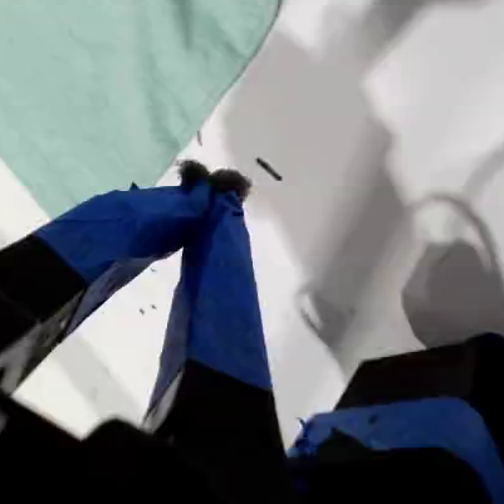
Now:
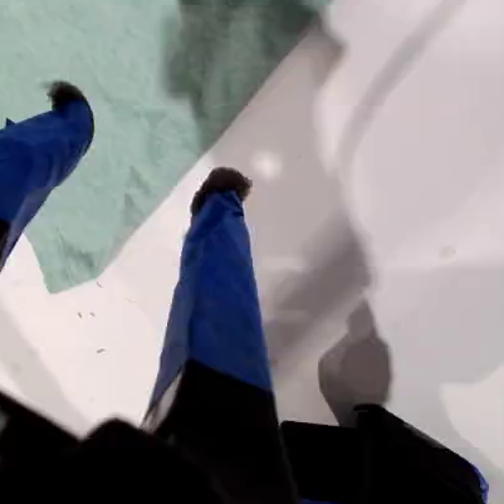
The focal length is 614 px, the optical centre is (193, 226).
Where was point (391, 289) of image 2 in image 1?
[464, 173]
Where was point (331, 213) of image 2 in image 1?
[367, 98]
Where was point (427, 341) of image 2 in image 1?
out of view
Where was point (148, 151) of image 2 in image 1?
[165, 91]
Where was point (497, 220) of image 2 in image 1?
out of view
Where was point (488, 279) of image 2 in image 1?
out of view
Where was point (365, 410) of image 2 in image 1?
[473, 343]
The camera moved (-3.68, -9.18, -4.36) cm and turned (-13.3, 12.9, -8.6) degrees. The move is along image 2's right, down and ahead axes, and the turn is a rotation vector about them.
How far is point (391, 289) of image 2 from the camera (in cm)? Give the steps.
In image 1: (464, 173)
Lens distortion: small
With the camera's turn undone = (464, 173) rotated by (13.3, -12.9, 8.6) degrees = (334, 64)
Disparity in y = 64 − 289 = -225 px
Pixels from centre = 64 − 226 = -162 px
Depth = (focal length × move down − pixels from centre × move ahead) ÷ disparity = (614 × (-9.18) − (-162) × (-4.36)) ÷ (-225) = (-5636.52 − 706.32) ÷ (-225) = -6342.84 ÷ (-225) = 28.2 cm
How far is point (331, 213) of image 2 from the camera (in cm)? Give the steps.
In image 1: (367, 98)
Lens distortion: small
With the camera's turn undone = (367, 98) rotated by (13.3, -12.9, 8.6) degrees = (260, -33)
Disparity in y = -33 − 213 = -246 px
Pixels from centre = -33 − 226 = -259 px
Depth = (focal length × move down − pixels from centre × move ahead) ÷ disparity = (614 × (-9.18) − (-259) × (-4.36)) ÷ (-246) = (-5636.52 − 1129.24) ÷ (-246) = -6765.76 ÷ (-246) = 27.5 cm
